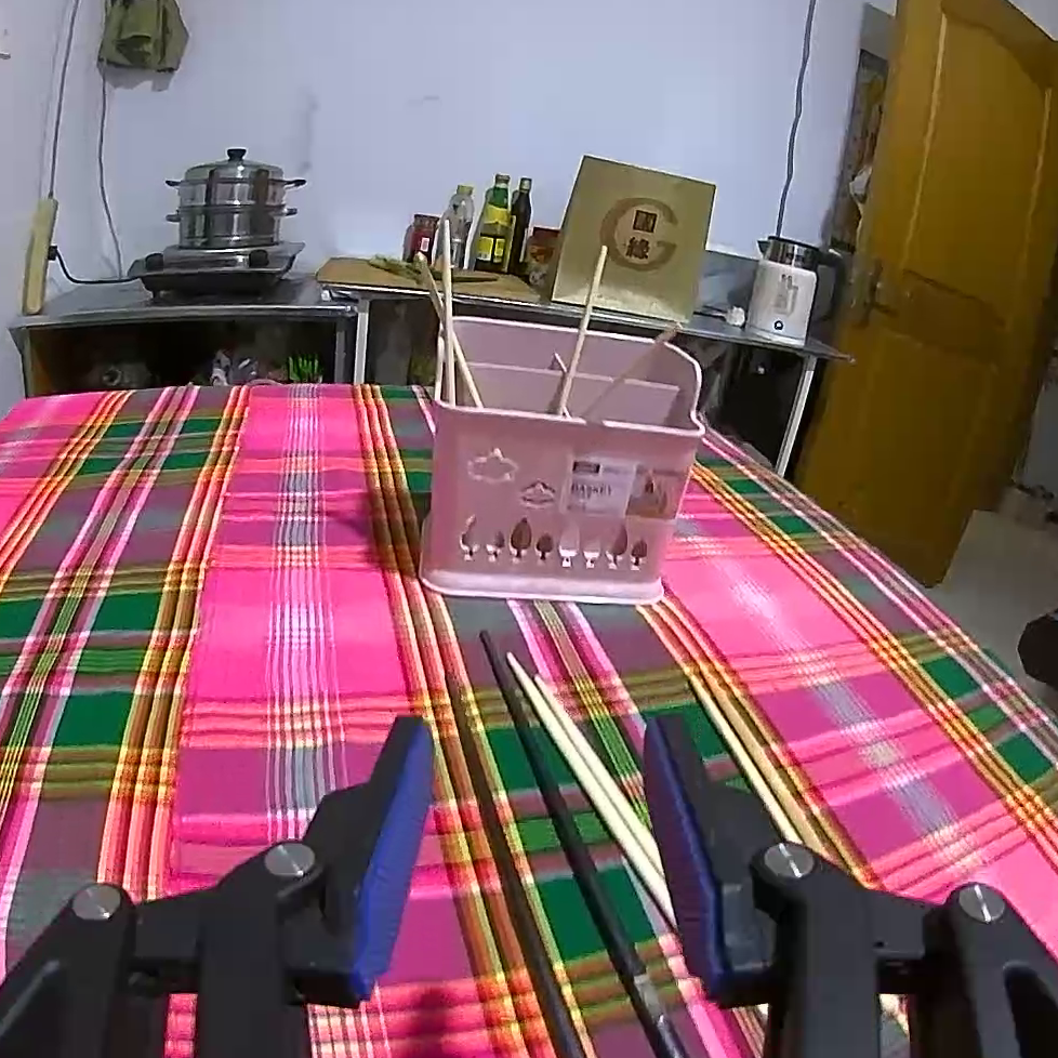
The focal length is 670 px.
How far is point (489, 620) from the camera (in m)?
0.36
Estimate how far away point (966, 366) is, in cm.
159.3
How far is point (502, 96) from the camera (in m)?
1.36
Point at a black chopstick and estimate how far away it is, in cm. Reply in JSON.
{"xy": [619, 947], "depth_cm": 20.4}
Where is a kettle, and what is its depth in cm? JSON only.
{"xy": [781, 303], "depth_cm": 132.3}
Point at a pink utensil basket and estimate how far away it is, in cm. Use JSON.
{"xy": [541, 503], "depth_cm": 35.9}
